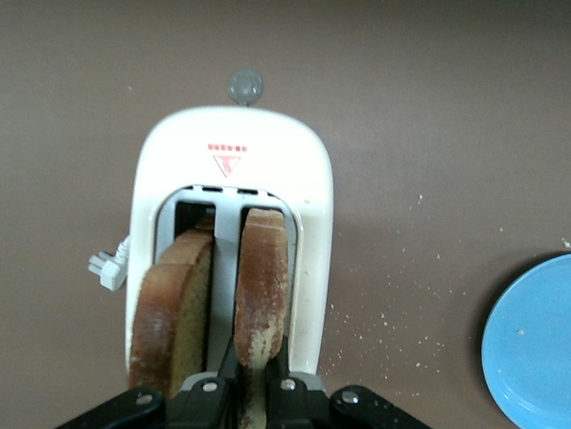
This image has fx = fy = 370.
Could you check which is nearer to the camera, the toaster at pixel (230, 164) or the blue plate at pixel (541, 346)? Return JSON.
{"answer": "toaster"}

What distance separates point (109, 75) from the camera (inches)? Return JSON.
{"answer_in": 15.1}

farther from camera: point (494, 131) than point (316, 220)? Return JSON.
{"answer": true}

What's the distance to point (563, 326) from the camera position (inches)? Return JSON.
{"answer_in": 14.9}

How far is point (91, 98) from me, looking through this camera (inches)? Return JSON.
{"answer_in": 15.2}

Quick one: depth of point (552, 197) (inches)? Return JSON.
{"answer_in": 14.8}

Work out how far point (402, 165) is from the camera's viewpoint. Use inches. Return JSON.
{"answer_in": 14.9}

